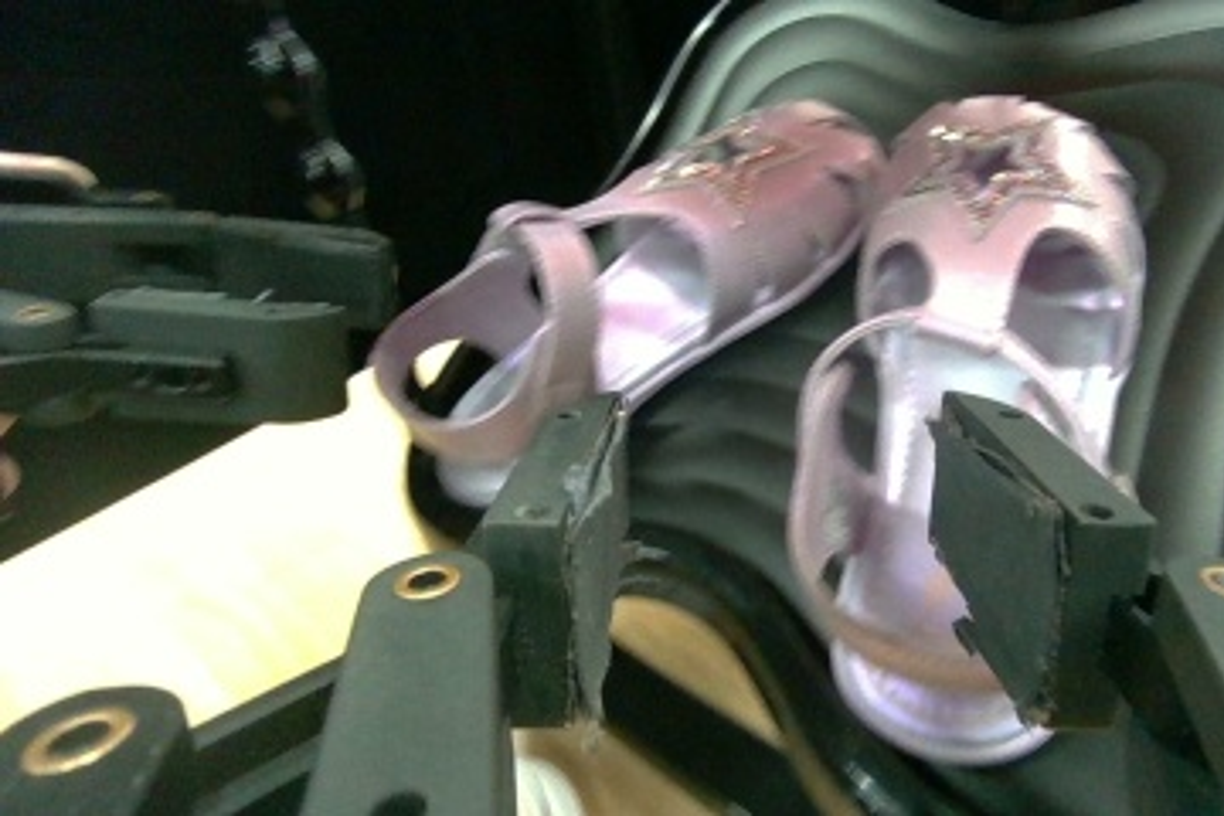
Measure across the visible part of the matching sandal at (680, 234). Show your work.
Real size ≈ 16.2 cm
Edges: (401, 417), (851, 124)
Apparent size = √((851 - 401)² + (417 - 124)²) = 537 px
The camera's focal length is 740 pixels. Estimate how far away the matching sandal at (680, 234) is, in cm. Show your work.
Distance = focal length · real size / apparent size = 740 · 16.2 / 537 = 22.3 cm
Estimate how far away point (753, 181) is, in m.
0.217
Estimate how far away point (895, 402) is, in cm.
19.7
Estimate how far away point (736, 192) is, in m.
0.215
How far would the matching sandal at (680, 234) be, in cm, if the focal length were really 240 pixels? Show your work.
Distance = focal length · real size / apparent size = 240 · 16.2 / 537 = 7.2 cm
